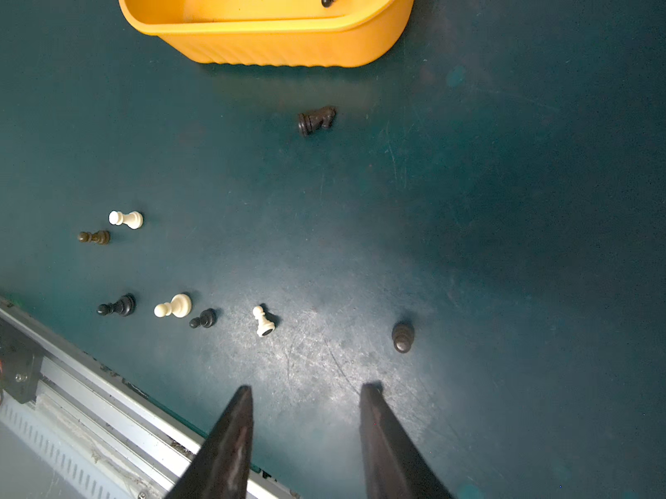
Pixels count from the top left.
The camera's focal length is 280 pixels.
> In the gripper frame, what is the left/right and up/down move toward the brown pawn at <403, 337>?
It's 2.9 inches right and 2.0 inches down.
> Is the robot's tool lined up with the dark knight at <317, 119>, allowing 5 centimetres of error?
nope
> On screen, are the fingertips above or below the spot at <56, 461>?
In the image, the fingertips are above the spot at <56, 461>.
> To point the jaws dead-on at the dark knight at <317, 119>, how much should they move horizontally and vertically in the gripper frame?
Go 0.6 inches right and 2.8 inches up.
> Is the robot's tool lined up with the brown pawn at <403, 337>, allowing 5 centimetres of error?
nope
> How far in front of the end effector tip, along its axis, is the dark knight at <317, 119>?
7.6 inches.
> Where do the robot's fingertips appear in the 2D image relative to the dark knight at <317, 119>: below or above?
The robot's fingertips appear below the dark knight at <317, 119> in the 2D image.
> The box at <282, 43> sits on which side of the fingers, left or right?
I'm going with left.
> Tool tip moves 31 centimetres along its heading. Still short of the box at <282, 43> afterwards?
nope
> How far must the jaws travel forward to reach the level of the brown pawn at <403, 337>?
Approximately 3.4 inches.
